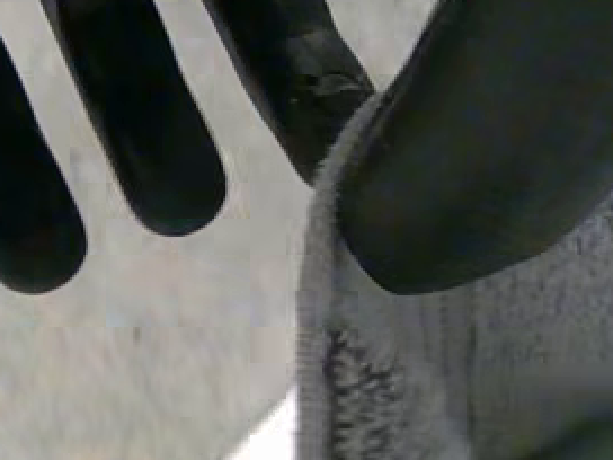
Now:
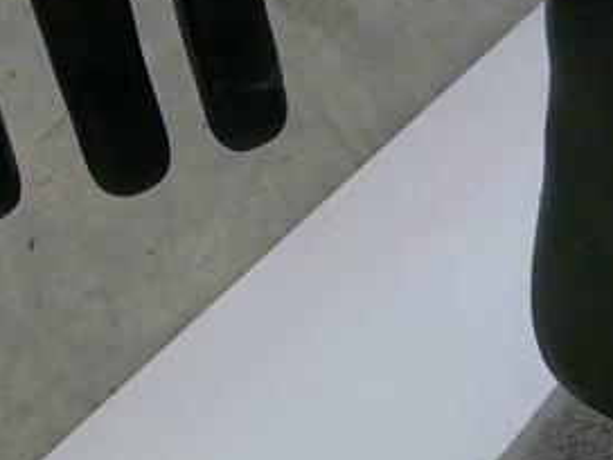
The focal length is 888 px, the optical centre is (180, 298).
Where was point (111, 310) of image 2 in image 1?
[212, 390]
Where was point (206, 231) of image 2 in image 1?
[292, 311]
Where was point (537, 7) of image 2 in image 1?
hidden
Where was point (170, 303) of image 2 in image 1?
[265, 380]
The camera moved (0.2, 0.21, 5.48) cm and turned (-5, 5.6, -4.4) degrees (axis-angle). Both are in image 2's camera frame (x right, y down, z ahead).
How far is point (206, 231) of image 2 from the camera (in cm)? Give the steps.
Match in image 1: (292, 311)
Lens distortion: small
Without the rotation = (292, 311) rotated by (5, -5.6, 4.4) degrees = (206, 239)
Parallax in y = 239 − 231 = 8 px, too small to triangulate
Depth by eye ≈ 54.8 cm
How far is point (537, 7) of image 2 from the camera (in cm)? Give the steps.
Match in image 1: hidden, so can't triangulate
Depth by eye ≈ 62.8 cm
